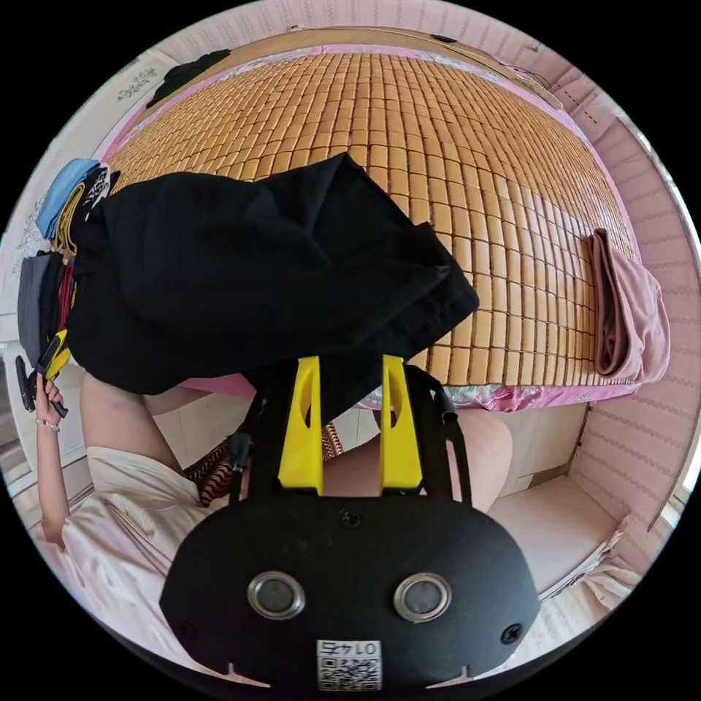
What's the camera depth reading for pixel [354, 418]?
Its depth is about 707mm.
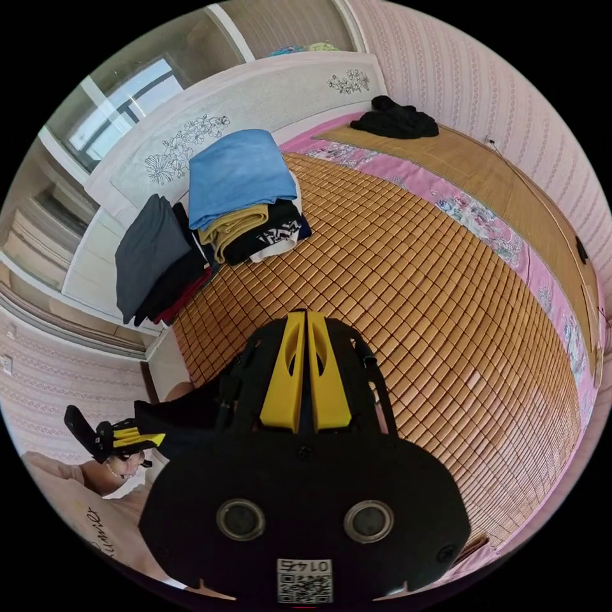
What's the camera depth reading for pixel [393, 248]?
Its depth is about 364mm.
